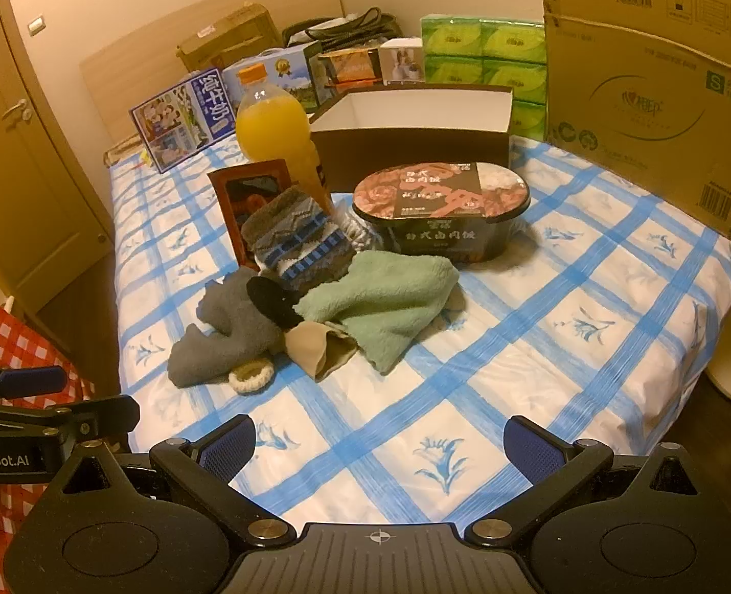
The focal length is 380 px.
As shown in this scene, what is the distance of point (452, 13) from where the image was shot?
1166 millimetres

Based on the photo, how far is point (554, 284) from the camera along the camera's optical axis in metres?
0.409

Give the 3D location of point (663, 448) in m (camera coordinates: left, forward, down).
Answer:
(-0.071, 0.065, 0.035)

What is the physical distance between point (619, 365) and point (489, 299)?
16.2 cm

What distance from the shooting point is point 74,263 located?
63.09 inches

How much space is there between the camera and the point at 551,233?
0.469m

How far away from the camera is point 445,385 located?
35.3 cm

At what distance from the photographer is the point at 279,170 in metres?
0.422

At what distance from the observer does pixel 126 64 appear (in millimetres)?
1236

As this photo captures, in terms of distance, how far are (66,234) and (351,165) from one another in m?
1.779

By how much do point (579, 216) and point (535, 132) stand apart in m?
0.273

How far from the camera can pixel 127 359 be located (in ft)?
1.516

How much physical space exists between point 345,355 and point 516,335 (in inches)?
7.08

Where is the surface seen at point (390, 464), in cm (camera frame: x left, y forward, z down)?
(-2.1, 30.6, 14.4)

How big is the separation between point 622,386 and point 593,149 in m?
0.468

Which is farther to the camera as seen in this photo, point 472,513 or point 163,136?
point 163,136

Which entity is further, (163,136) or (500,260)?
(163,136)

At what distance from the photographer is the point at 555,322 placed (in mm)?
374

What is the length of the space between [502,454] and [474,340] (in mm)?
127

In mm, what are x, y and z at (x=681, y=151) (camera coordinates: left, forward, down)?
(-475, 403, -236)

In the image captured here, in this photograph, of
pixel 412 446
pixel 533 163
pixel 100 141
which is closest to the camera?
pixel 412 446

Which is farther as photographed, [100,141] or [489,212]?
[100,141]

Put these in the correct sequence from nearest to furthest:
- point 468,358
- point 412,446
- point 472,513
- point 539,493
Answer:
1. point 539,493
2. point 472,513
3. point 412,446
4. point 468,358
